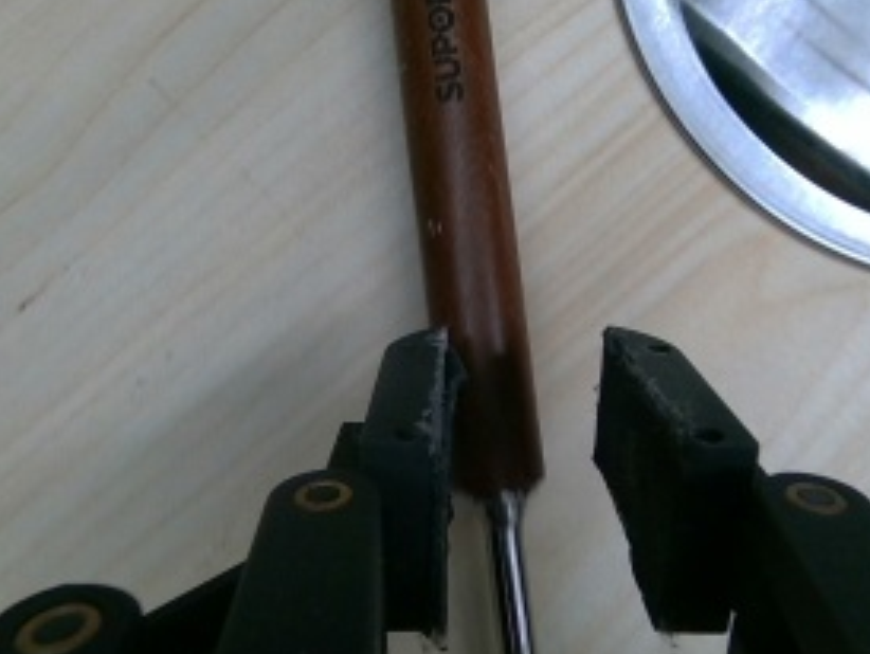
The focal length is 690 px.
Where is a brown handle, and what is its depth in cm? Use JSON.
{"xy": [455, 128], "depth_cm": 12.4}
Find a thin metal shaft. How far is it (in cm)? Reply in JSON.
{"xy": [506, 503], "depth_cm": 12.1}
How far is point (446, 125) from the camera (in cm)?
12.4
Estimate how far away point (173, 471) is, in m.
0.13
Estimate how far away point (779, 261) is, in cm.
14.0
